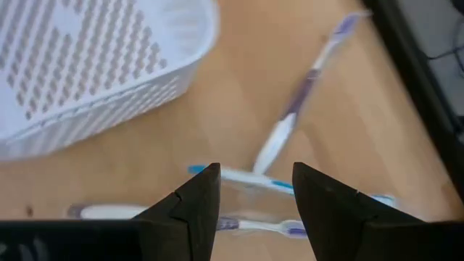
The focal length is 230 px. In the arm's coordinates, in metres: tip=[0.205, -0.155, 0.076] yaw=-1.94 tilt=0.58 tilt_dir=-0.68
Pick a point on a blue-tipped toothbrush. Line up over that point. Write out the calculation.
Blue-tipped toothbrush: at (246, 177)
Going straight down, the gripper lands at: (227, 173)
Gap right in the picture ≈ 0.015 m
Gap up in the picture ≈ -0.004 m
Picture right, in the arm's axes = (cos(yaw), sin(yaw)) = (cos(-1.94), sin(-1.94)) = (-0.361, -0.933)
Picture up, in the arm's axes = (-sin(yaw), cos(yaw)) = (0.933, -0.361)
Move = gap right * picture right + gap up * picture up = 0.015 * (-0.361, -0.933) + (-0.004) * (0.933, -0.361) = (-0.009, -0.013) m
New position = tip + move = (0.205, -0.155) + (-0.009, -0.013) = (0.196, -0.168) m
Distance to move = sqrt((-0.009)^2 + (-0.013)^2) = 0.016 m
Lined up already (within 0.02 m)? 0.016 < 0.02, so yes
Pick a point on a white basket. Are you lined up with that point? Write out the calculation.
White basket: at (87, 72)
Going straight down, the gripper lands at: (227, 173)
Gap right in the picture ≈ -0.106 m
Gap up in the picture ≈ 0.071 m
Picture right, in the arm's axes = (cos(yaw), sin(yaw)) = (cos(-1.94), sin(-1.94)) = (-0.361, -0.933)
Picture up, in the arm's axes = (-sin(yaw), cos(yaw)) = (0.933, -0.361)
Move = gap right * picture right + gap up * picture up = -0.106 * (-0.361, -0.933) + 0.071 * (0.933, -0.361) = (0.105, 0.073) m
New position = tip + move = (0.205, -0.155) + (0.105, 0.073) = (0.310, -0.082) m
Distance to move = sqrt(0.105^2 + 0.073^2) = 0.128 m
Lined up (within 0.02 m)? 0.128 >= 0.02, so no
